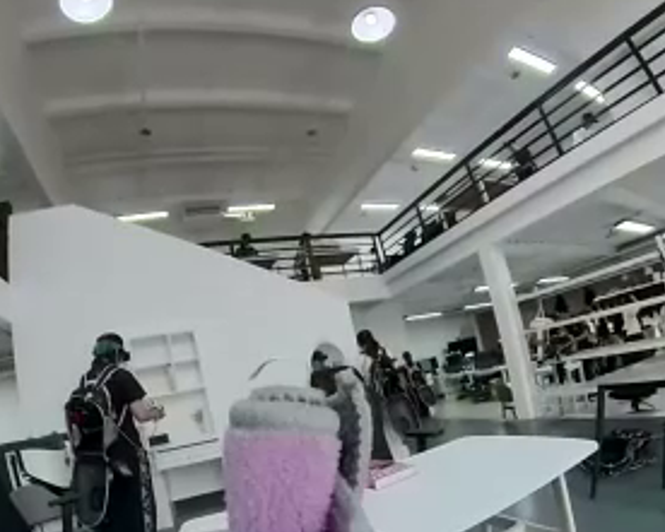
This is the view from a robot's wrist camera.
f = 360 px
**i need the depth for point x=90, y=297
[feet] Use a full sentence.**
Point x=90, y=297 lies at roughly 11.5 feet from the camera.

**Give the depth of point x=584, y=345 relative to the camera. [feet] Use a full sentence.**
The z-distance from the camera to point x=584, y=345 is 13.2 feet.

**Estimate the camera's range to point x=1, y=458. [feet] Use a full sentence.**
In camera coordinates, point x=1, y=458 has a depth of 5.5 feet.

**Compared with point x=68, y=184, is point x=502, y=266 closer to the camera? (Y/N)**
Y.

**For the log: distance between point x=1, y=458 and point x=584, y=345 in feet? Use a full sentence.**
The actual distance between point x=1, y=458 and point x=584, y=345 is close to 19.4 feet.

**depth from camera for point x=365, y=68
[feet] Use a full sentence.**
The depth of point x=365, y=68 is 22.3 feet.

